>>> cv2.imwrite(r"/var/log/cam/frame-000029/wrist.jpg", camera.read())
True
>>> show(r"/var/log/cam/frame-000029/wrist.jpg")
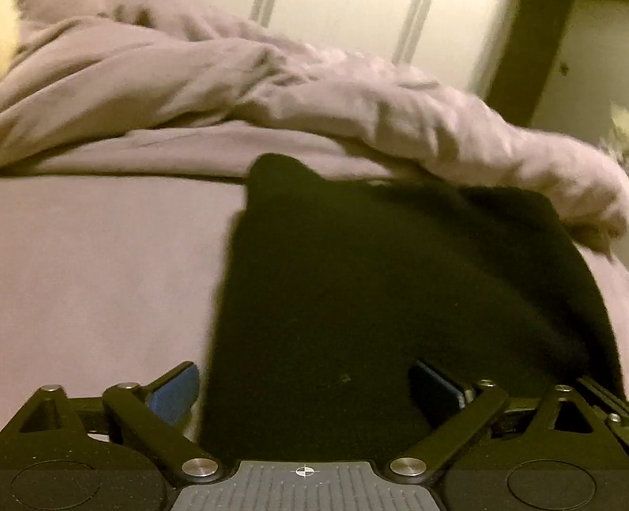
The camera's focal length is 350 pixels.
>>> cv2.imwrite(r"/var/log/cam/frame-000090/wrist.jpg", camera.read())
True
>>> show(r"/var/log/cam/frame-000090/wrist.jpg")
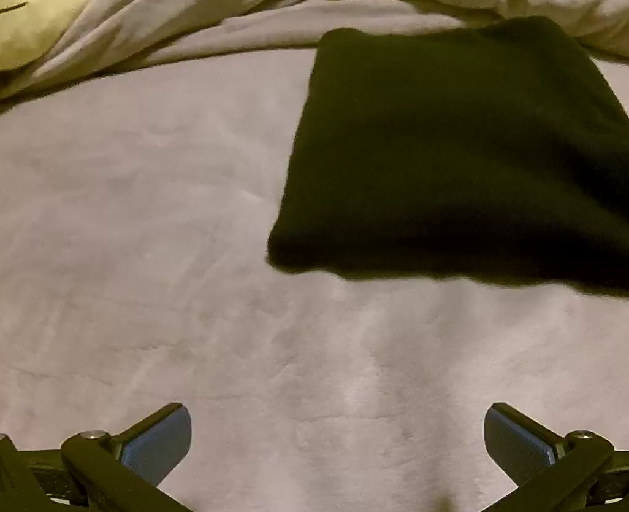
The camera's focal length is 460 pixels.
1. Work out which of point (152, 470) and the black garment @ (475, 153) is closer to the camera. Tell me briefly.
Looks like point (152, 470).
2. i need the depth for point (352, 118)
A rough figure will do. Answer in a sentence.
I'd estimate 0.3 metres.
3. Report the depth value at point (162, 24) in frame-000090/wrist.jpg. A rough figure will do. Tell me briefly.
Somewhere near 0.5 metres.
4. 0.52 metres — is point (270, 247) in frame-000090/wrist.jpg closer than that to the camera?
Yep.
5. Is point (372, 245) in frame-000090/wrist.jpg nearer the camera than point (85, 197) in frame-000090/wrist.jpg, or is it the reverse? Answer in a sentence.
Point (372, 245) in frame-000090/wrist.jpg is in front.
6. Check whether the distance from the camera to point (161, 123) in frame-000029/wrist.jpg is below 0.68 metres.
Yep.
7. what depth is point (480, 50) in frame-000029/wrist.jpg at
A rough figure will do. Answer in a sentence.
It's about 1.6 metres away.
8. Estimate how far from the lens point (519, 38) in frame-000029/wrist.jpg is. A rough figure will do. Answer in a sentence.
Point (519, 38) in frame-000029/wrist.jpg sits about 2.5 metres away.
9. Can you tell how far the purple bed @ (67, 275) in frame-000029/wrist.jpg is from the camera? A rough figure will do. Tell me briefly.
Roughly 0.2 metres.
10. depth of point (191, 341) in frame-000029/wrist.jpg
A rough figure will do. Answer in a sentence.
The camera is 0.2 metres from point (191, 341) in frame-000029/wrist.jpg.
